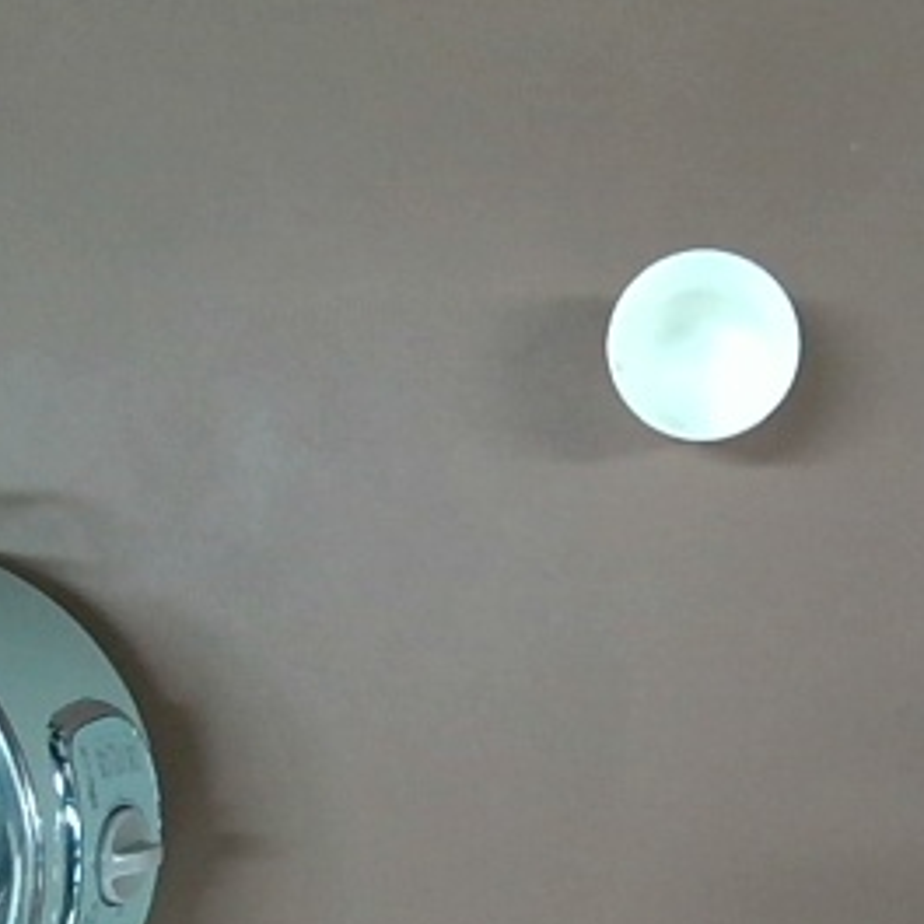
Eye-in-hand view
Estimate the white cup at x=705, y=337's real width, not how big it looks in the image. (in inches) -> 3.1 in
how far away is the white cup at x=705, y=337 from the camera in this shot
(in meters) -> 0.594 m
